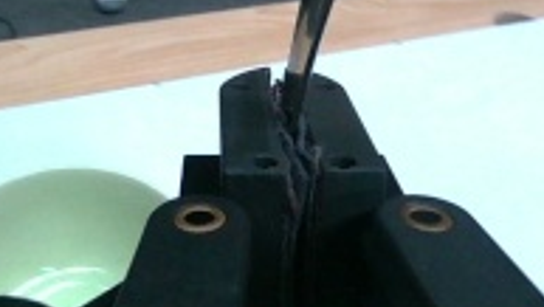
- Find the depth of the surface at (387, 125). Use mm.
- 422 millimetres
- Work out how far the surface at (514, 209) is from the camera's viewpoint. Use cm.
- 39.1 centimetres
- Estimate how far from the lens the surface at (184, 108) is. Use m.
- 0.403 metres
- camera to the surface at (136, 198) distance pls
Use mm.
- 278 millimetres
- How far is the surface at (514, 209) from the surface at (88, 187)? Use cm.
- 25.8 centimetres
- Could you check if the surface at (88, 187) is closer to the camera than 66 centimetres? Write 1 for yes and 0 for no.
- 1
